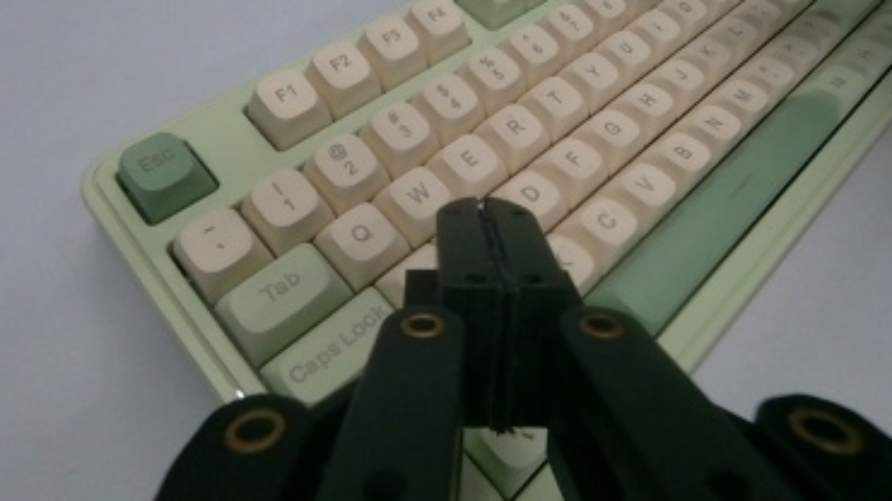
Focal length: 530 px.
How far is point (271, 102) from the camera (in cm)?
14.2
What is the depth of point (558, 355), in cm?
6.8
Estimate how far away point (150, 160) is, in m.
0.128
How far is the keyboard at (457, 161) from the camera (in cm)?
16.4
